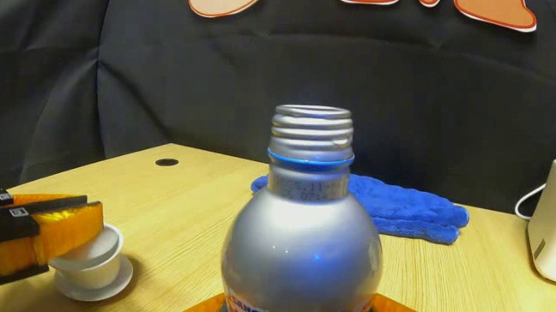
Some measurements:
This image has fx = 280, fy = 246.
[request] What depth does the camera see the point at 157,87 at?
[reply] 26.9 in
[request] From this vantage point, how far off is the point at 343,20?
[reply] 16.5 in
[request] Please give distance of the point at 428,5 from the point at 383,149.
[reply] 12.1 in
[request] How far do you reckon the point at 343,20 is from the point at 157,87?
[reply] 20.4 in
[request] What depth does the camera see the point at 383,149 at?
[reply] 18.5 in
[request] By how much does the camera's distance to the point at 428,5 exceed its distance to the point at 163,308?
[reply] 5.7 in
